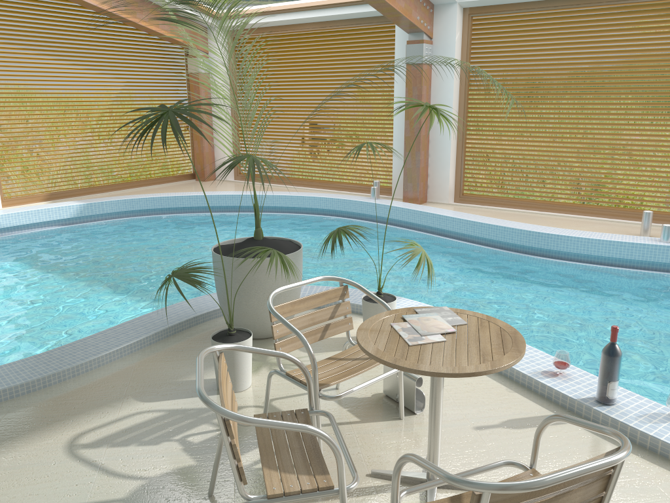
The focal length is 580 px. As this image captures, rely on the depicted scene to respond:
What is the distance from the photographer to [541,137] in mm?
8851

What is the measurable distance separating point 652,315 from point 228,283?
12.8 ft

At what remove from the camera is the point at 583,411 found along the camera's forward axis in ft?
10.4

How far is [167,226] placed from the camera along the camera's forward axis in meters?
9.13

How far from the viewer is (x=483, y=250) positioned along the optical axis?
7.63m

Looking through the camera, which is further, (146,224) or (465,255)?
(146,224)

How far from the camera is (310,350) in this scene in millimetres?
2670

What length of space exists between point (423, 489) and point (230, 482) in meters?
1.00

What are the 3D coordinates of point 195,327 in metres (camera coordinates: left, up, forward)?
(1.07, -0.58, 4.45)

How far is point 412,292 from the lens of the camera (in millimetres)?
6002

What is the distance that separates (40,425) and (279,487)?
1.75 metres

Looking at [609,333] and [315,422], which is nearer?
[315,422]

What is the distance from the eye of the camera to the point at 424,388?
349 cm

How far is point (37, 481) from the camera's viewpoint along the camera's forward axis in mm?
2659

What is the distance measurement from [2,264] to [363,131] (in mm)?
6245

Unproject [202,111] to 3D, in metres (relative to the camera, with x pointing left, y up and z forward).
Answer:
(0.65, 0.69, 2.85)

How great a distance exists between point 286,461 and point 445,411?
51.3 inches

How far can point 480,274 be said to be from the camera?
661 centimetres

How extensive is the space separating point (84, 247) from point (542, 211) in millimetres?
6655

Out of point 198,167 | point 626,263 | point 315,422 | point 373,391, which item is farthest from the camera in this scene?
point 198,167

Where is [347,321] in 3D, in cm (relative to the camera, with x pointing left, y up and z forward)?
(-7, -40, 326)

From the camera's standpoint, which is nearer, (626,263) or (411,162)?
(626,263)

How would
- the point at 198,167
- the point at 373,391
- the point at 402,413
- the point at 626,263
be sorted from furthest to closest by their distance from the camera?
1. the point at 198,167
2. the point at 626,263
3. the point at 373,391
4. the point at 402,413
